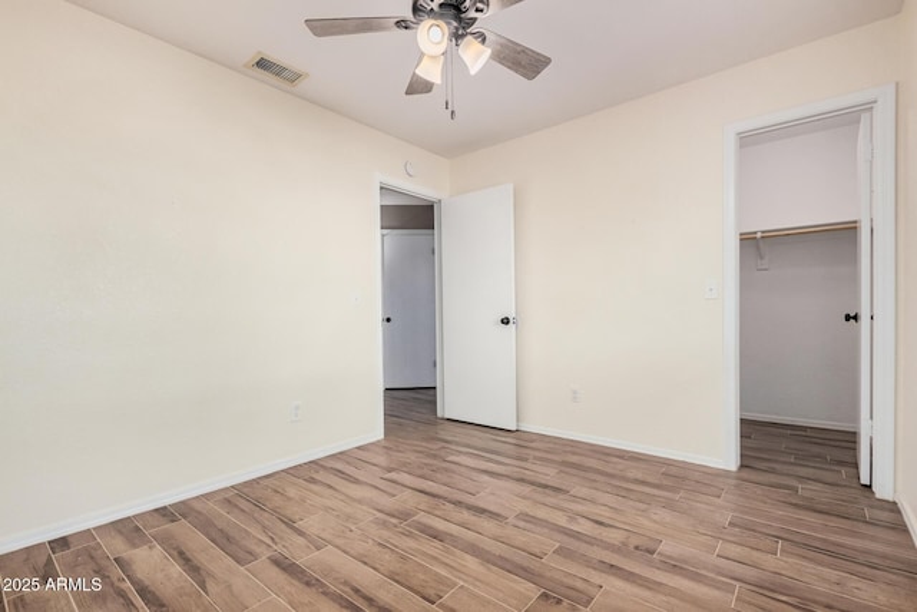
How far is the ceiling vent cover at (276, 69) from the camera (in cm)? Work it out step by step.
Endpoints: (250, 58), (301, 82)
Physical size ~ 34.2 cm
Size in the image = sqrt((301 - 250)**2 + (82 - 58)**2) = 56 px
Focal length ~ 420 px
Depth = focal length * physical size / size in the image = 420 * 34.2 / 56 = 256.5 cm
